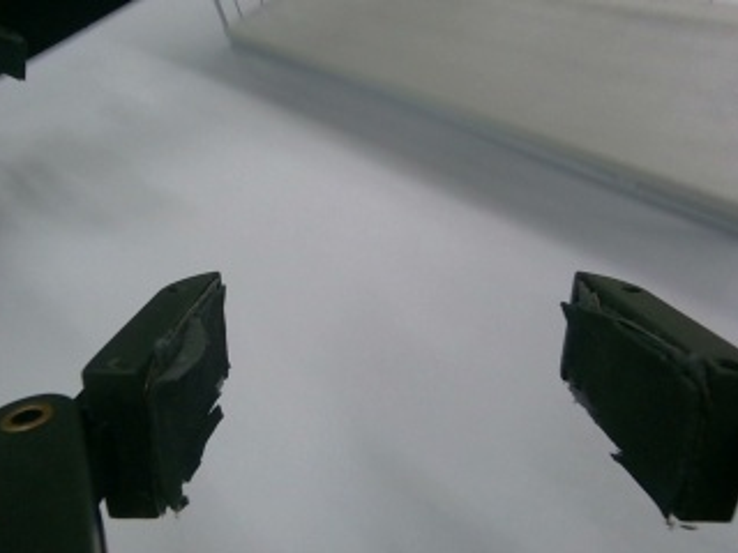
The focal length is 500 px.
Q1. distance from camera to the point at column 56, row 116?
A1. 39.0 centimetres

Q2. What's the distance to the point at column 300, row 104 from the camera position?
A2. 34.2 centimetres

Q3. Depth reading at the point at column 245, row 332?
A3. 23.6 centimetres

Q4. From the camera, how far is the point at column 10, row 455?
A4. 5.8 centimetres

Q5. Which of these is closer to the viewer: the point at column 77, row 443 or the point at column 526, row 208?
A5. The point at column 77, row 443

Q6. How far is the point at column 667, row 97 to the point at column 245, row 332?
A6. 24.4 centimetres

